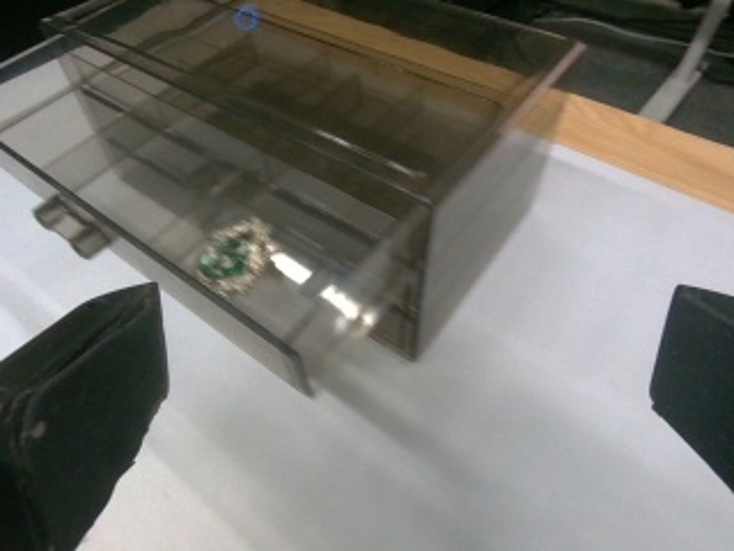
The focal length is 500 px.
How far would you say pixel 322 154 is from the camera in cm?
18.4

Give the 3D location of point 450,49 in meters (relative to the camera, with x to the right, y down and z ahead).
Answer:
(0.042, -0.113, 0.250)

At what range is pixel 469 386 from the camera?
0.235m

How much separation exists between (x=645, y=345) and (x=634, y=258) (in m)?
0.056

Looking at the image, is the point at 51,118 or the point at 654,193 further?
the point at 654,193

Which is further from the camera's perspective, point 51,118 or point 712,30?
point 712,30

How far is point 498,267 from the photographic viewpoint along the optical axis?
277 millimetres

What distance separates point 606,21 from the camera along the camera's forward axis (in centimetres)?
168.7

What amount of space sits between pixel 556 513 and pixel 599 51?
172.6 cm

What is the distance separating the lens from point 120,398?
0.233ft

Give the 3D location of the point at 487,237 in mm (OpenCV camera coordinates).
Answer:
(58, -18, 243)

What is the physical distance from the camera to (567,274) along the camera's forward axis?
27.3cm

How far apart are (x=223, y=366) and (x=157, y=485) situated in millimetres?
60

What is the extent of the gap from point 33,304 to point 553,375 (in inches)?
10.89

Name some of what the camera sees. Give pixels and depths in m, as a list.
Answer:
- pulled-out drawer (134, 216): 0.308 m

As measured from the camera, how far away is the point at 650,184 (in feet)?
1.028

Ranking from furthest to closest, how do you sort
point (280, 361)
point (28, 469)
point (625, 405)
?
point (625, 405)
point (280, 361)
point (28, 469)

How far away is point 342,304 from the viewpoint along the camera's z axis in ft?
0.497
